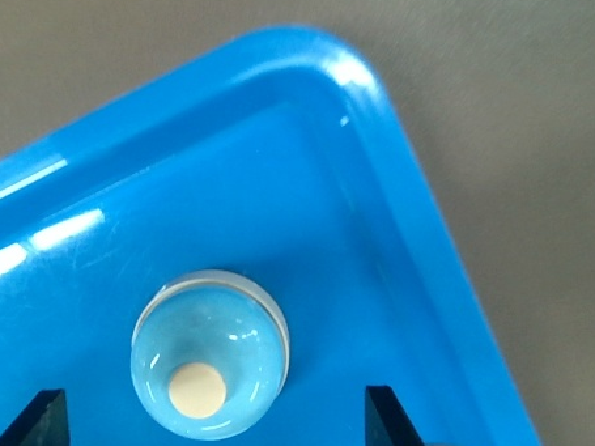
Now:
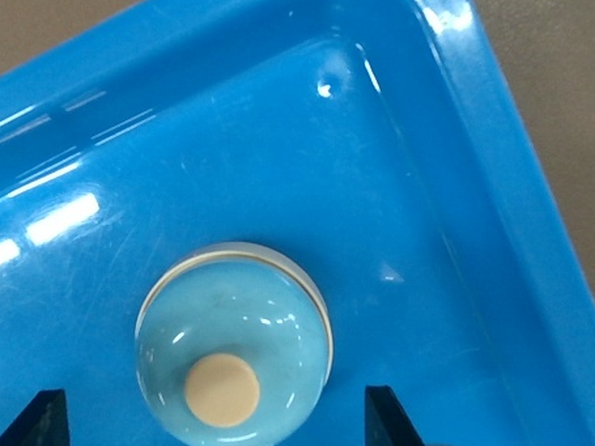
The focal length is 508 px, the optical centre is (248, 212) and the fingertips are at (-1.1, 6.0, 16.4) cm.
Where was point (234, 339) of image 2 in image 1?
[208, 350]
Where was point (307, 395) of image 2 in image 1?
[267, 391]
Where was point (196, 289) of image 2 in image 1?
[178, 312]
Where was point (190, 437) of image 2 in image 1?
[176, 427]
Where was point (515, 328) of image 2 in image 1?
[425, 330]
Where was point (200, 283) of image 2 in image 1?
[181, 306]
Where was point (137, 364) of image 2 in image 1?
[133, 368]
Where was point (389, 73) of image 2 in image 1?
[325, 136]
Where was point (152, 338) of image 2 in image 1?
[144, 349]
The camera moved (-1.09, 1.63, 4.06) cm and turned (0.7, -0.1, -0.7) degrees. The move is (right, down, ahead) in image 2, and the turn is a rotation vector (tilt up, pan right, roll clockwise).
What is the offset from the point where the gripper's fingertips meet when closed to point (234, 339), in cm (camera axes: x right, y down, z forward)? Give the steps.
Same point in image 1: (208, 350)
Lens distortion: small
Corrected for the turn = (208, 350) rotated by (-0.7, 0.1, 0.7) degrees = (207, 356)
Disparity in x = 207 - 234 = -27 px
Pixels from centre = 207 - 248 = -41 px
Depth = (focal length * move right - pixels from centre * move ahead) / disparity = (508 * (-1.09) - (-41) * 4.06) / (-27) = (-553.72 - (-166.46)) / (-27) = -387.26 / (-27) = 14.3 cm
Right of the camera = (x - centre x) * depth / focal length = (234 - 248) * 14.3 / 508 = -0.4 cm
Down from the camera = (y - centre y) * depth / focal length = (339 - 212) * 14.3 / 508 = 3.6 cm
From the fingertips = (right, down, depth) - fingertips = (-0.4, 3.6, 14.3) - (-1.1, 6.0, 16.4) = (0.7, -2.4, -2.1) cm
Would closing now pinch that exact spot? no
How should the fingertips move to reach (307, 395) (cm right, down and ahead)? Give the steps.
Same point in image 1: (267, 391)
Lens distortion: small
Corrected for the turn = (267, 391) rotated by (-0.7, 0.1, 0.7) degrees = (266, 398)
Disparity in x = 266 - 307 = -41 px
Pixels from centre = 266 - 248 = 18 px
Depth = (focal length * move right - pixels from centre * move ahead) / disparity = (508 * (-1.09) - 18 * 4.06) / (-41) = (-553.72 - 73.08) / (-41) = -626.8 / (-41) = 15.3 cm
Right of the camera = (x - centre x) * depth / focal length = (307 - 248) * 15.3 / 508 = 1.8 cm
Down from the camera = (y - centre y) * depth / focal length = (395 - 212) * 15.3 / 508 = 5.5 cm
From the fingertips = (right, down, depth) - fingertips = (1.8, 5.5, 15.3) - (-1.1, 6.0, 16.4) = (2.9, -0.5, -1.1) cm
Would closing now pinch that exact spot? maybe
